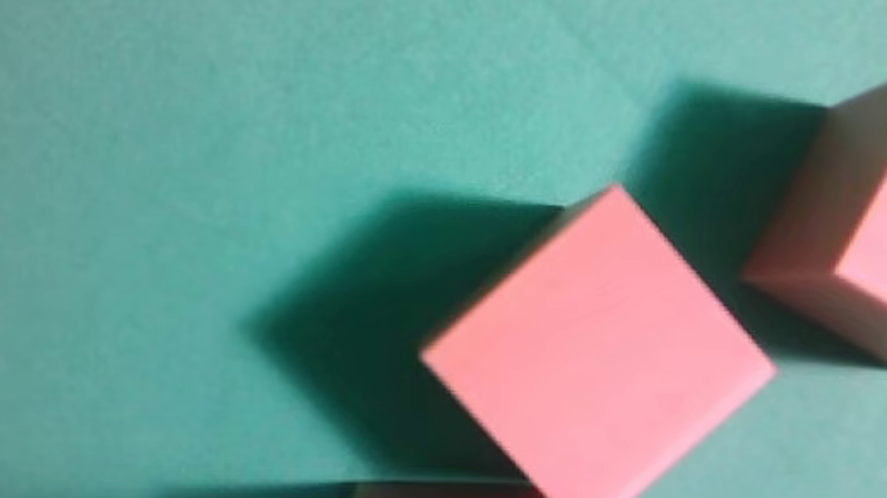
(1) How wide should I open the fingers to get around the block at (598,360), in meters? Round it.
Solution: 0.03 meters
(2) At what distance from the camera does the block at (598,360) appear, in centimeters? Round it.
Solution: 10 centimeters
